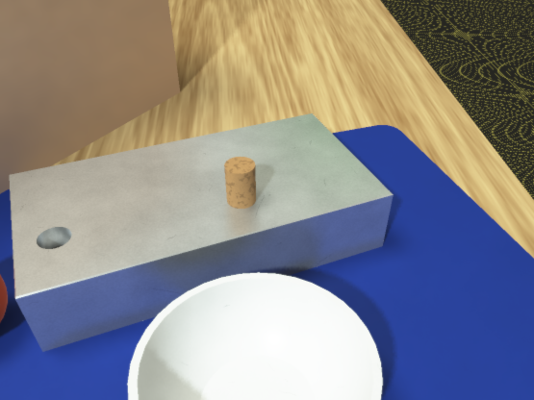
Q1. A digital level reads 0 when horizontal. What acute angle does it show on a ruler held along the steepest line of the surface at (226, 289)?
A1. ~77 degrees

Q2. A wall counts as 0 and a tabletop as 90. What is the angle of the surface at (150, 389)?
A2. ~23 degrees

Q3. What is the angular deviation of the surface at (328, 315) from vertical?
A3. ~19 degrees

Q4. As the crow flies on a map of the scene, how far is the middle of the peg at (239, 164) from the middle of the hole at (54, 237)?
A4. ~0.08 metres

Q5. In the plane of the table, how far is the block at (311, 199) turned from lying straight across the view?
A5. ~22 degrees

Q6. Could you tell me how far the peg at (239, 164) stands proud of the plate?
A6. ~0.02 metres

